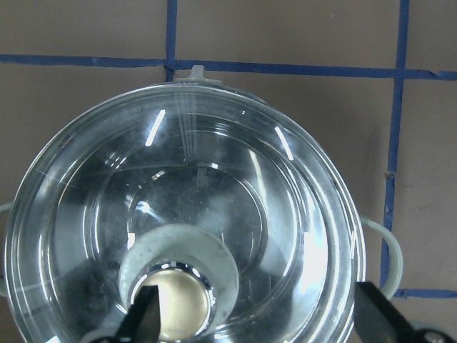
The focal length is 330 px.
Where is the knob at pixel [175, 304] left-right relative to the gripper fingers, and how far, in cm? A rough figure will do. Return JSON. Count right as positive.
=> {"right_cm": -4}
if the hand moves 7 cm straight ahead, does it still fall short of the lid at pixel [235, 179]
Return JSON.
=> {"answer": true}
